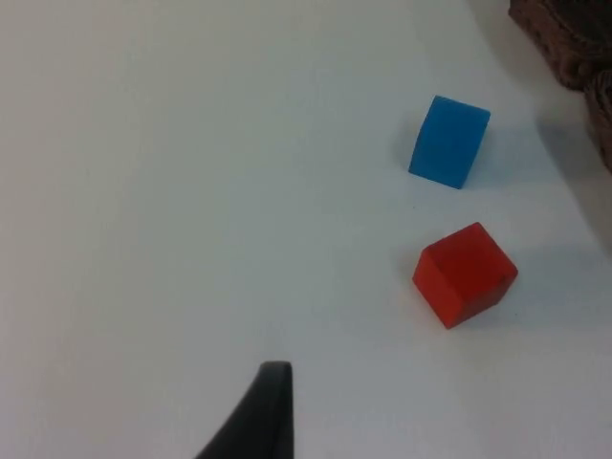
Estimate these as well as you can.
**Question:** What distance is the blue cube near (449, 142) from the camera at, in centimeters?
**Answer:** 47.6 cm from the camera.

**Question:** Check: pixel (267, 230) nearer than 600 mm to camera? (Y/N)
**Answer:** Y

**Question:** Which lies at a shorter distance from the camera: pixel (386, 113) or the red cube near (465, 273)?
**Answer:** The red cube near (465, 273) is nearer.

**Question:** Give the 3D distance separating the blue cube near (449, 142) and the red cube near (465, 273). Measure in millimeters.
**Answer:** Best guess: 123 mm.

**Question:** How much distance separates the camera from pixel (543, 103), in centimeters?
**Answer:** Maybe 56.7 cm.

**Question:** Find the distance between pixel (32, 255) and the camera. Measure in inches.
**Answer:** Maybe 18.5 in.

